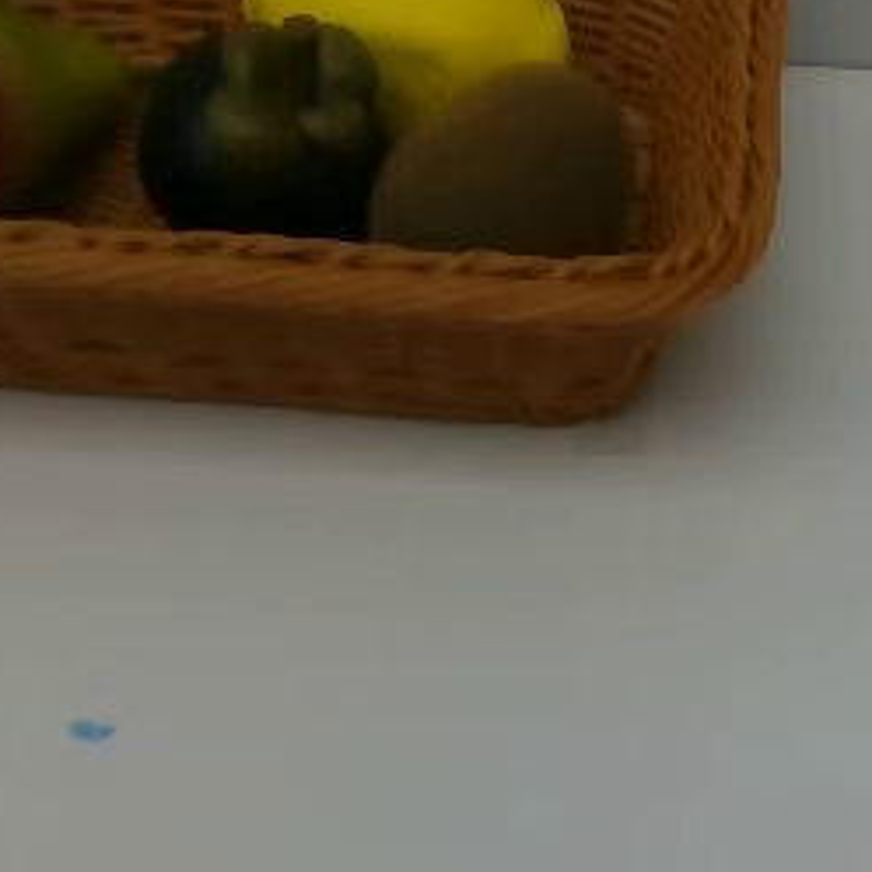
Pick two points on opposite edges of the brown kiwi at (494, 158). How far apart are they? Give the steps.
Real size ≈ 6.8 cm
Edges: (393, 153), (634, 167)
Size in pixels = √((634 − 393)² + (167 − 153)²) = 241 px
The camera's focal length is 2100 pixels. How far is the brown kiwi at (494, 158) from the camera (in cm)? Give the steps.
Depth = focal length × real size / size in pixels = 2100 × 6.8 / 241 = 59.3 cm
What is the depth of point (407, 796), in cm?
49.9
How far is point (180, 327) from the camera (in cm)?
54.5
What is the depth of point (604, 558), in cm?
55.8
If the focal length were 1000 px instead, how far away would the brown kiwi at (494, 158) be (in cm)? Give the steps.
Depth = focal length × real size / size in pixels = 1000 × 6.8 / 241 = 28.2 cm
